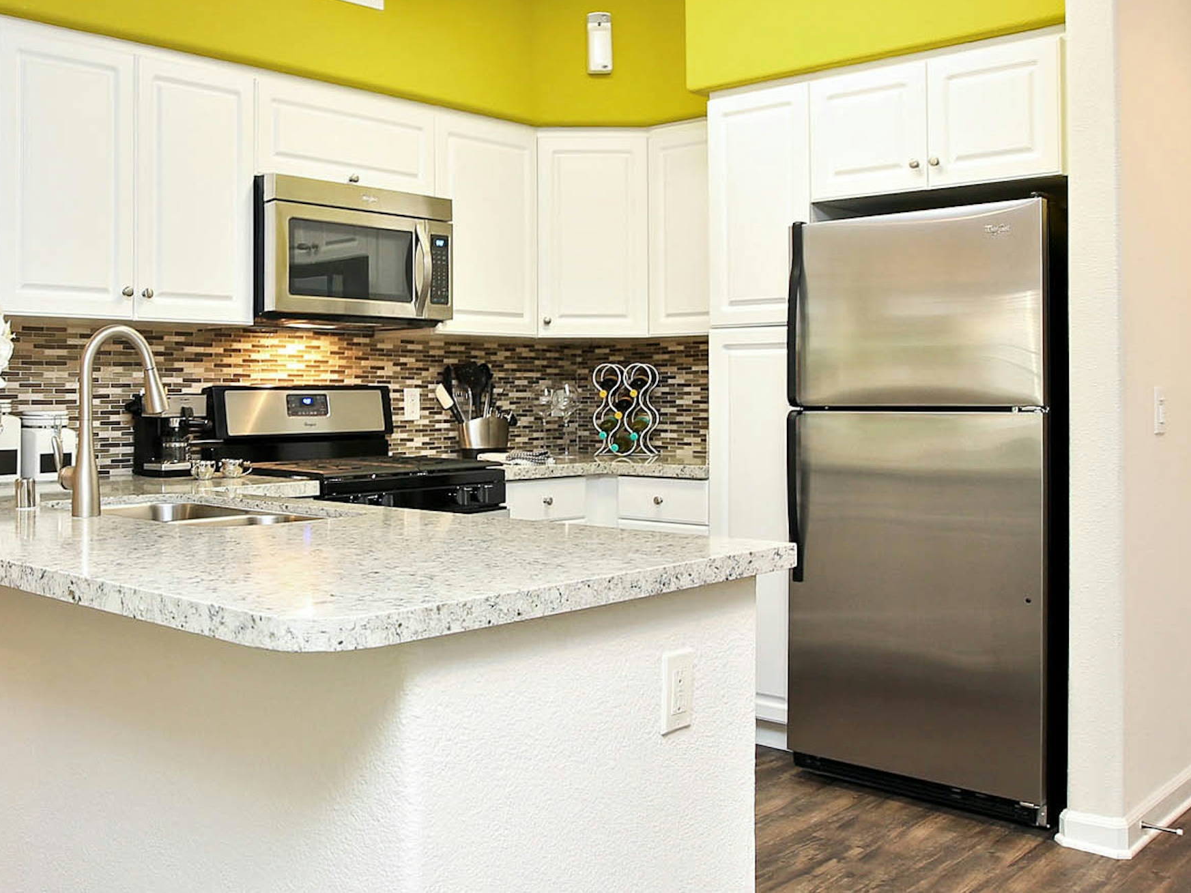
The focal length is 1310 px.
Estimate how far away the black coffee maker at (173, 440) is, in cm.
389.8
